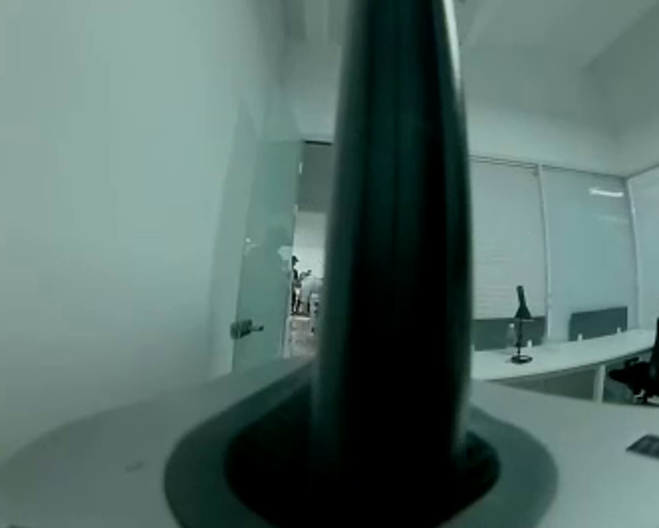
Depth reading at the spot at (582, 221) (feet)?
6.7 feet.

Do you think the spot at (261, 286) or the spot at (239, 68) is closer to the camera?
The spot at (239, 68).

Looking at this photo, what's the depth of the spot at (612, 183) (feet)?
6.7 feet.

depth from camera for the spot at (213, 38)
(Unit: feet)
3.1 feet.

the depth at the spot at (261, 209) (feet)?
5.0 feet.

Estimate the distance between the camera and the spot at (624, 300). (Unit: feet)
6.7 feet.

